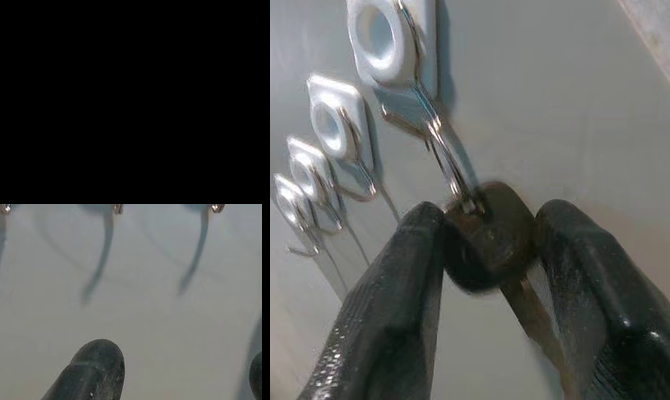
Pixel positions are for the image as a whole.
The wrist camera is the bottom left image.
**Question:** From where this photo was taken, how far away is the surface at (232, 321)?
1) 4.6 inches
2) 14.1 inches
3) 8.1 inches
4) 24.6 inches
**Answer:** 3

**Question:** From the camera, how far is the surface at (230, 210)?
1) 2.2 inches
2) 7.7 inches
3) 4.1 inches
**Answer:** 2

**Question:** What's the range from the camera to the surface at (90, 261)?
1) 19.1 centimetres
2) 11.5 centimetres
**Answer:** 1

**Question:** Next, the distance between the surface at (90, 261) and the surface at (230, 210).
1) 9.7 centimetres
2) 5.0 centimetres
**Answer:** 1

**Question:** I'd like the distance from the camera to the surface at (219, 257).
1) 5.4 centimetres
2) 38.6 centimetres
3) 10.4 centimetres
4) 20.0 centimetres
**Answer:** 4

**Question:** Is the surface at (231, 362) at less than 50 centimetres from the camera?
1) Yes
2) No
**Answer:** 1

